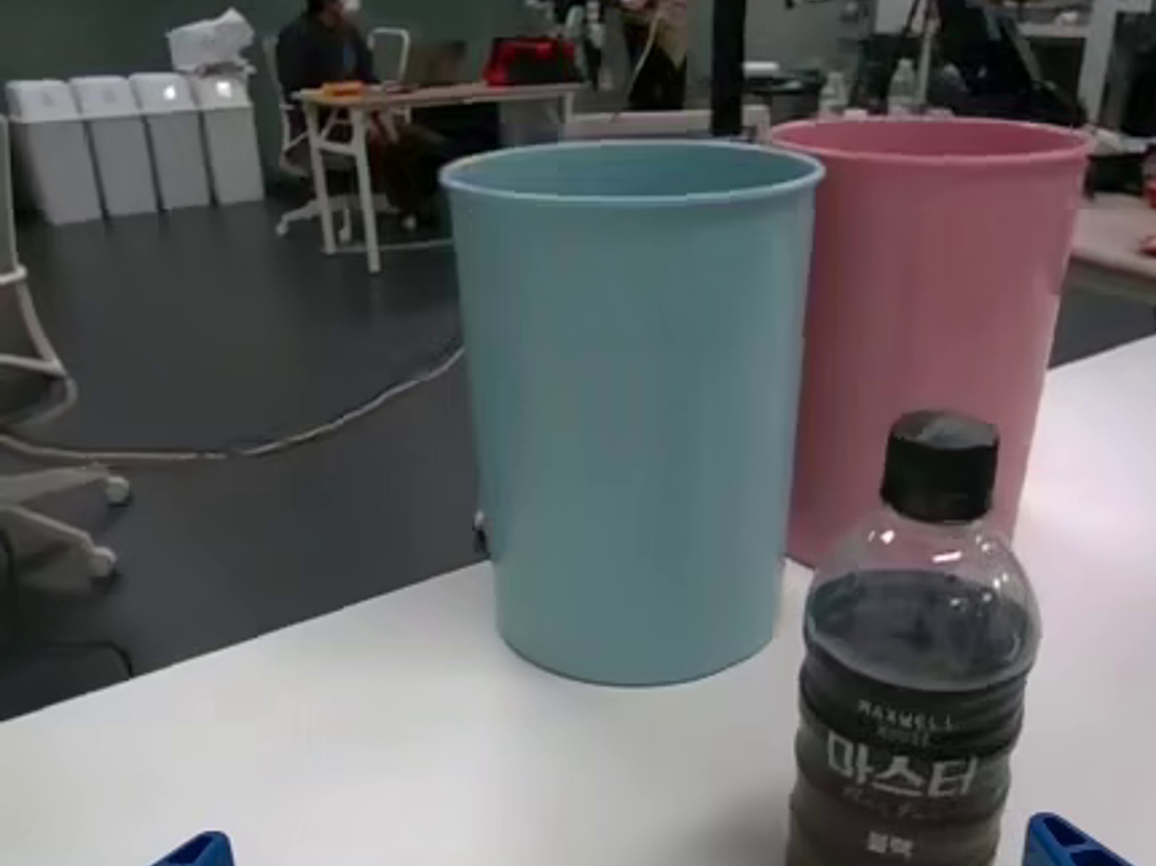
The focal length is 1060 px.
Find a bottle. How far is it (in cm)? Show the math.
Location: (910, 711)
Edges: (800, 671), (1023, 716)
Size in the image = sqrt((1023 - 800)^2 + (716 - 671)^2) = 227 px
Physical size ≈ 6.7 cm
Depth = focal length * physical size / size in the image = 1060 * 6.7 / 227 = 31.3 cm
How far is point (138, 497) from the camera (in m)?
2.677
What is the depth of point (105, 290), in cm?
453.7
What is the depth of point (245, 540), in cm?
244.6
